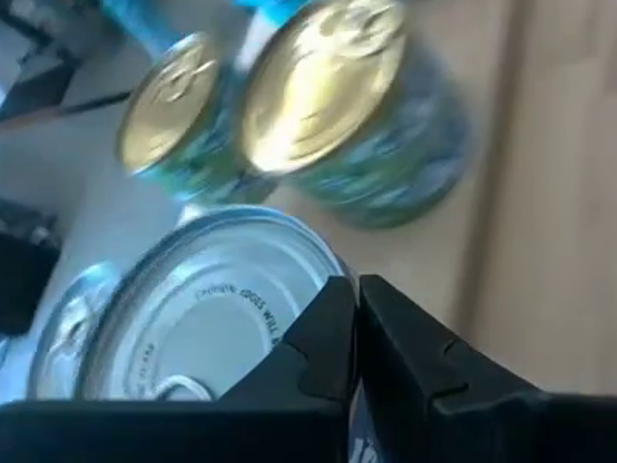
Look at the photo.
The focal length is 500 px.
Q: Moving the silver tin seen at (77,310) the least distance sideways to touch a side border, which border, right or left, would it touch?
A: left
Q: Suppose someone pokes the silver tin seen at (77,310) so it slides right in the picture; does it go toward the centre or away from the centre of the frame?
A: toward the centre
